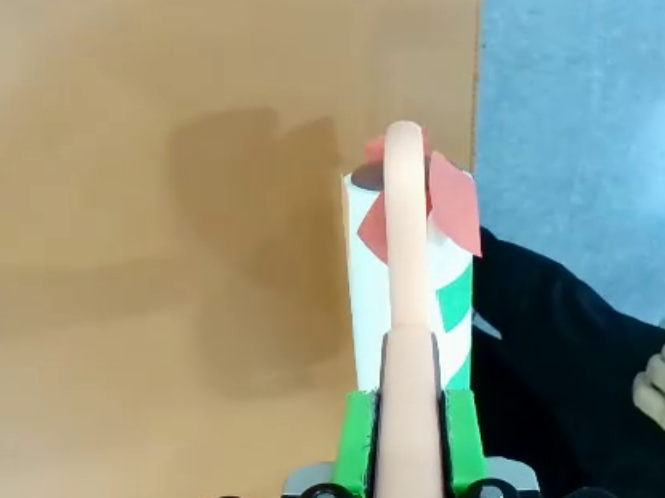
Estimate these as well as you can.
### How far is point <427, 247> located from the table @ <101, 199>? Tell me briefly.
Close to 14.7 centimeters.

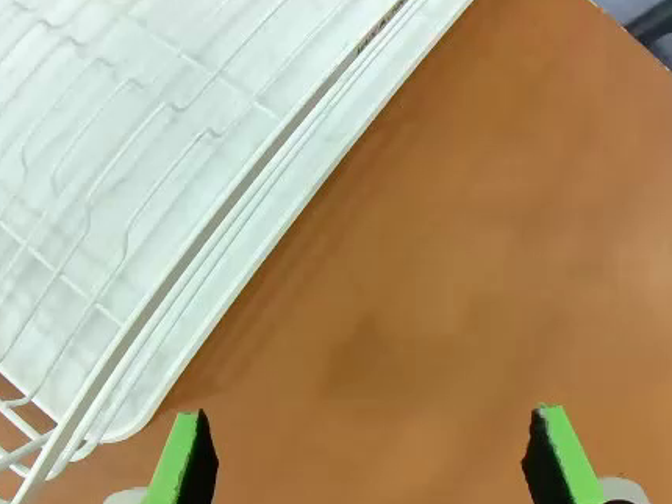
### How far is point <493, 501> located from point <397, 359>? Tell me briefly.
Close to 9.9 centimeters.

